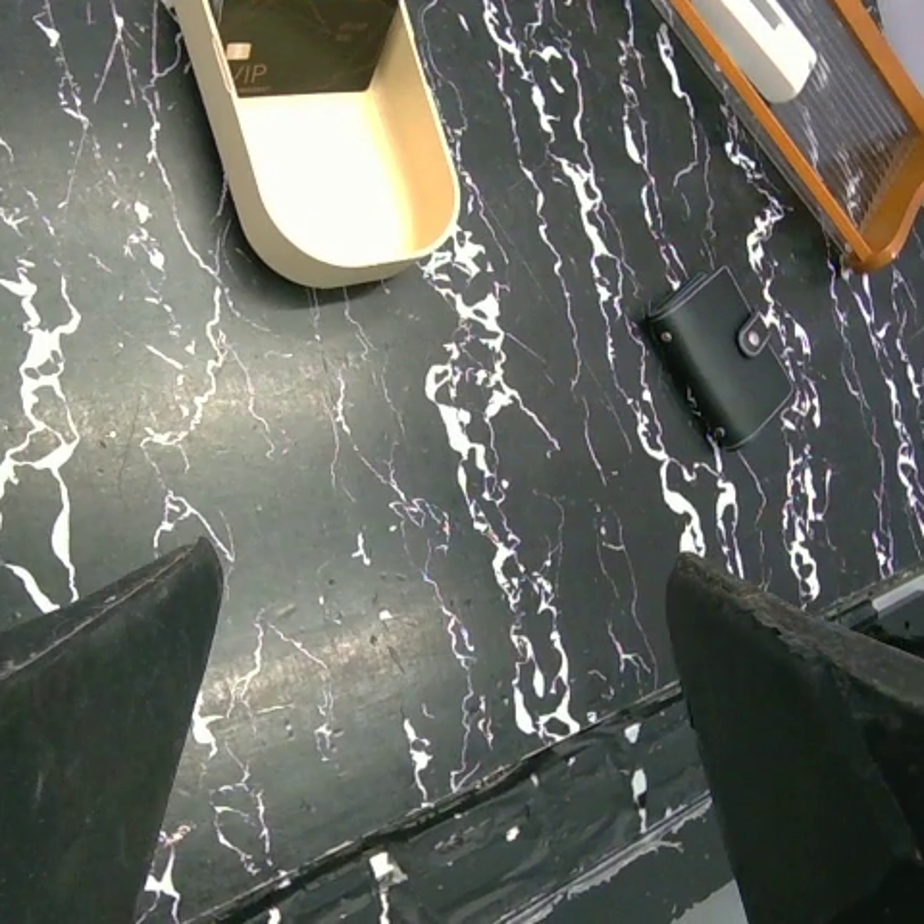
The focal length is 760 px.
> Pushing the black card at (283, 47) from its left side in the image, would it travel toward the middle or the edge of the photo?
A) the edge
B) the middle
B) the middle
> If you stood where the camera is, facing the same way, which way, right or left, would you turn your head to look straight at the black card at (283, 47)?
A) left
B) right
A) left
